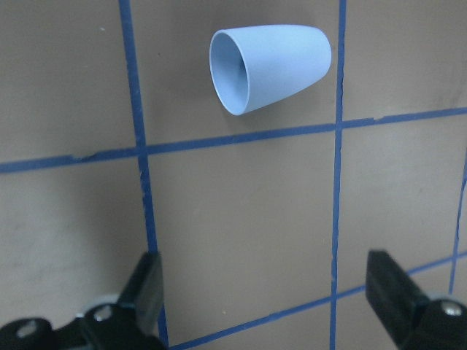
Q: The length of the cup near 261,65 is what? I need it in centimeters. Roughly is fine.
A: 12 cm
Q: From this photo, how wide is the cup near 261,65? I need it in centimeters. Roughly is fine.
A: 7 cm
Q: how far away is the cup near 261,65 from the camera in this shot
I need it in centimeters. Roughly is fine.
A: 30 cm
